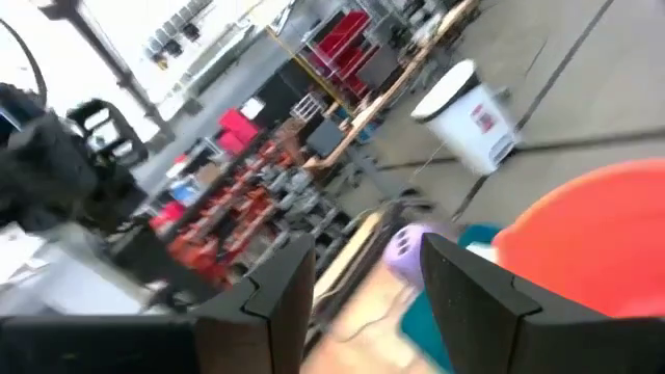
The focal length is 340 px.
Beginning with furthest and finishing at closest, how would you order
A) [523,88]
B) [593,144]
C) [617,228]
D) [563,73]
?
1. [523,88]
2. [563,73]
3. [593,144]
4. [617,228]

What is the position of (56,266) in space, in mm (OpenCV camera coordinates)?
(-3324, 926, 3962)

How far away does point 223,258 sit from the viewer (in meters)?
2.29

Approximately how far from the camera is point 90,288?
13.326 feet

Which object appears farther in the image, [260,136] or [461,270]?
[260,136]

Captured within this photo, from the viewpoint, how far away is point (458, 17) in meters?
2.66

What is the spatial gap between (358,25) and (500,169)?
3.57 m

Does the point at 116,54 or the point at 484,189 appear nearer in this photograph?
the point at 484,189

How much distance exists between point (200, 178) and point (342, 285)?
1.76 meters

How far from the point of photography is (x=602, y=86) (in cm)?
190.8

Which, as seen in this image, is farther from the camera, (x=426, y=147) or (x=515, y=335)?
(x=426, y=147)

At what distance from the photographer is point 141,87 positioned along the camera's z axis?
3.12m

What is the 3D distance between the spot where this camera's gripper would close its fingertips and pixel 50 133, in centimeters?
25.2

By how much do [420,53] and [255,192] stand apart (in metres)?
1.59

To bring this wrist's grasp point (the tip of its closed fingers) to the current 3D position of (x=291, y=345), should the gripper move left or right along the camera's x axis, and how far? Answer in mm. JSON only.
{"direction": "left", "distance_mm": 20}

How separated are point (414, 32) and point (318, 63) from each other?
218.4 centimetres

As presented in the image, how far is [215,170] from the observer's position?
87.82 inches

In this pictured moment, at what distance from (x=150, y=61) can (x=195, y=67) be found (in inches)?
20.62

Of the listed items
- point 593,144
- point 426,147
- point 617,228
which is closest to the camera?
point 617,228

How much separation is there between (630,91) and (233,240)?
2.46 metres

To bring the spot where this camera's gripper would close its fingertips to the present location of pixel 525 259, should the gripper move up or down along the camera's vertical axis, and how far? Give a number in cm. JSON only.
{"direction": "down", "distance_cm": 4.5}

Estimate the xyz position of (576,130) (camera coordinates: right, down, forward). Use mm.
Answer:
(1328, -322, 1820)

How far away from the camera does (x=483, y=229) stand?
45.0 cm

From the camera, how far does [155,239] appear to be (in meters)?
0.64

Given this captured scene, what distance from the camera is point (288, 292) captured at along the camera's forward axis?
2.76 inches

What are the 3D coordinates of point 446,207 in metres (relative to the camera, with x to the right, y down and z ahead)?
(0.761, 0.124, 2.275)

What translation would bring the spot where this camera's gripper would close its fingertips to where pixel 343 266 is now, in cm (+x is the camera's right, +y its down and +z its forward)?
(1.1, 17.0, 70.6)
